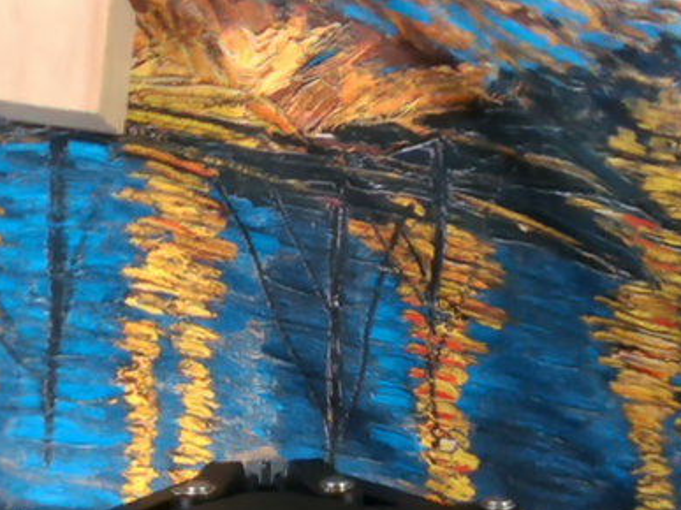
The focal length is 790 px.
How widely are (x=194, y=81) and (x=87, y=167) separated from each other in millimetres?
70

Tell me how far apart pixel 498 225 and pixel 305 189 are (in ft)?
0.33

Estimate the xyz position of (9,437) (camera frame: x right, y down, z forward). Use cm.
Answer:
(-16.7, 9.2, 39.0)

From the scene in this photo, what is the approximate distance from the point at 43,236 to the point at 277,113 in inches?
5.26

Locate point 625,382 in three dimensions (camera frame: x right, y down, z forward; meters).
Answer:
(0.144, 0.065, 0.418)

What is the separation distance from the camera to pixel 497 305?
1.352 feet

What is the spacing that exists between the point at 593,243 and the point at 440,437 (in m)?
0.12

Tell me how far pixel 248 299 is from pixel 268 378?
42 millimetres

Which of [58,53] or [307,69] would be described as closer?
[58,53]

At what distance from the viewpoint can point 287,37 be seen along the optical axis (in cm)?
40.3

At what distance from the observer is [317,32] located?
40.6 centimetres

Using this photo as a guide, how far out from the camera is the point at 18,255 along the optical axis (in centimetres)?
39.0

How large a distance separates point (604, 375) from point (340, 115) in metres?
0.19

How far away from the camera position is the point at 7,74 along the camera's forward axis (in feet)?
1.09

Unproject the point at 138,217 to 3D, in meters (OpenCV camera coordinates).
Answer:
(-0.102, -0.019, 0.396)

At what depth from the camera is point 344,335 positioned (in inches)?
15.96

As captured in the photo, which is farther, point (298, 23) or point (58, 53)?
point (298, 23)

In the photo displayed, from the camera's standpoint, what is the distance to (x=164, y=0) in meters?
0.40

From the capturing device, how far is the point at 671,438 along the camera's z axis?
42.1 centimetres

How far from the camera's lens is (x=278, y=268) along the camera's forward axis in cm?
40.2

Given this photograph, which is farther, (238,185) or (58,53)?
(238,185)
